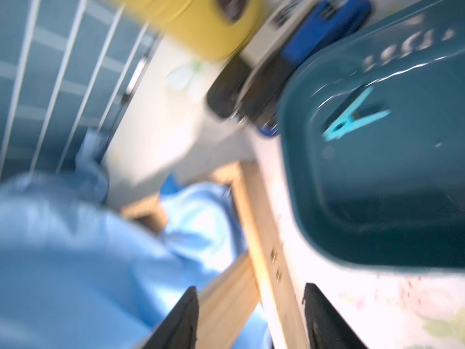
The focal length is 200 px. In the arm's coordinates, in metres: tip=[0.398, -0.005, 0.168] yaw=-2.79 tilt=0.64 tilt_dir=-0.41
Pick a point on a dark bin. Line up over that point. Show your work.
Dark bin: at (418, 196)
Spot straight below the gripper: (310, 222)
Offset right in the picture ~ 0.097 m
Offset up in the picture ~ 0.034 m
Picture right, in the arm's axes = (cos(yaw), sin(yaw)) = (cos(-2.79), sin(-2.79)) = (-0.939, -0.344)
Picture up, in the arm's axes = (-sin(yaw), cos(yaw)) = (0.344, -0.939)
Move = offset right * picture right + offset up * picture up = 0.097 * (-0.939, -0.344) + 0.034 * (0.344, -0.939) = (-0.079, -0.065) m
Target = tip + move = (0.398, -0.005) + (-0.079, -0.065) = (0.319, -0.070) m
Distance to move = sqrt((-0.079)**2 + (-0.065)**2) = 0.102 m
Lined up before the move (within 0.02 m)? 0.102 >= 0.02, so no
